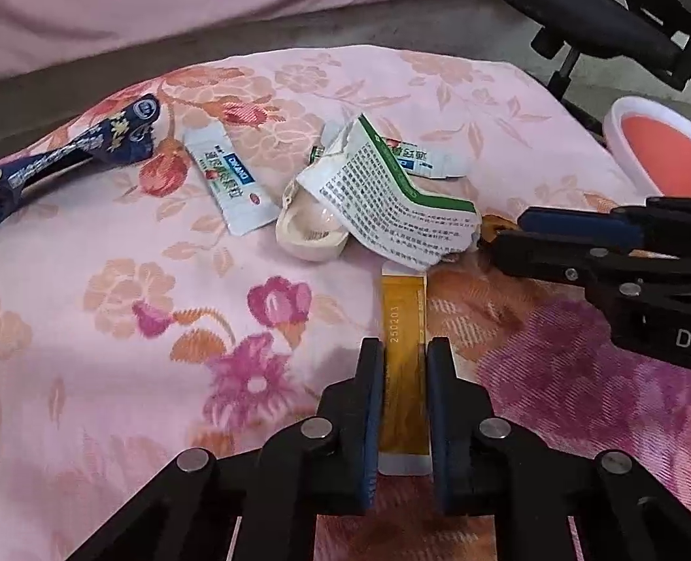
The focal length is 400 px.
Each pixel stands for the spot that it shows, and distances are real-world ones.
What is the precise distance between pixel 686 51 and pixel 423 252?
747mm

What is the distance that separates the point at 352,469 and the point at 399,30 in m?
1.181

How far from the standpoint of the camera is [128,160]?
16.9 cm

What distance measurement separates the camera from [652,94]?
4.508 ft

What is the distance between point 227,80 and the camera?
0.218 meters

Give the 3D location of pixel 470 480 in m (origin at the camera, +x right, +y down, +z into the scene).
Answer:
(0.022, 0.038, 0.066)

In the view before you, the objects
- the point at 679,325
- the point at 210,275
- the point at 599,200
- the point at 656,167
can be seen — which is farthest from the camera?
the point at 656,167

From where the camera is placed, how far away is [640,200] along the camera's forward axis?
20.1cm

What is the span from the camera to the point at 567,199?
196 millimetres

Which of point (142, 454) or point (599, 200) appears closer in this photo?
point (142, 454)

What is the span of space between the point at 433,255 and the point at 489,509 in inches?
3.95

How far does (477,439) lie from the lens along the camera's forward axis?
73mm

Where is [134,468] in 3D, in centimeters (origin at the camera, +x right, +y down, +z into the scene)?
(-6.2, 5.4, 9.5)

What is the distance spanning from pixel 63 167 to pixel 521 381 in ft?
0.689

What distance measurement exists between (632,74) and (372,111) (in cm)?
181.1

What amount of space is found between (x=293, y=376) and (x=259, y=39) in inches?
41.46

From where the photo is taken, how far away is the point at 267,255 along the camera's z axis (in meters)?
0.147

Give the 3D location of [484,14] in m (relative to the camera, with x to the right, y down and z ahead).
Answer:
(0.396, -0.797, 0.956)

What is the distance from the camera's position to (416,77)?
0.805 ft

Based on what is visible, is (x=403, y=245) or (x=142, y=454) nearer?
(x=142, y=454)

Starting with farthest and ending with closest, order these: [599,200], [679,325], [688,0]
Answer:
[688,0], [599,200], [679,325]

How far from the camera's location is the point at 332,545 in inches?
3.53

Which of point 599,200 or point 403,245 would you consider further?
point 599,200
